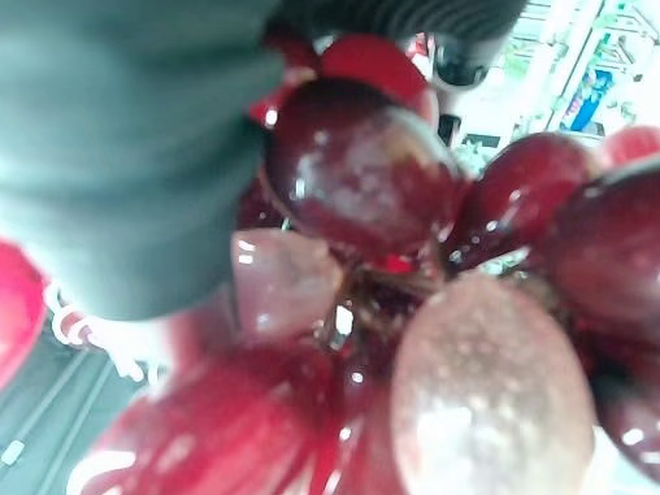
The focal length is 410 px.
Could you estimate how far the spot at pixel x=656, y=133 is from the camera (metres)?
0.096
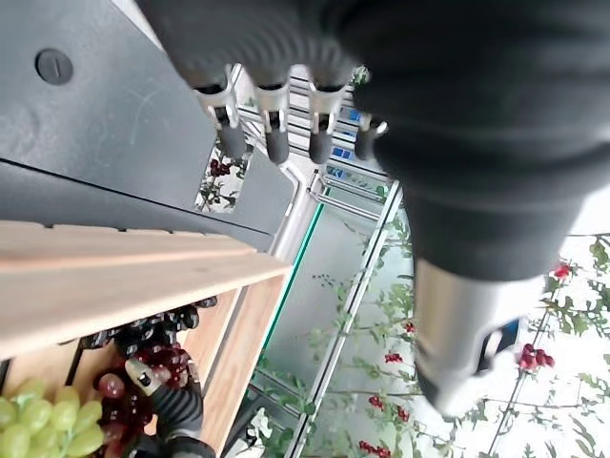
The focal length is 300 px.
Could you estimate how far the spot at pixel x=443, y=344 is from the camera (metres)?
0.080
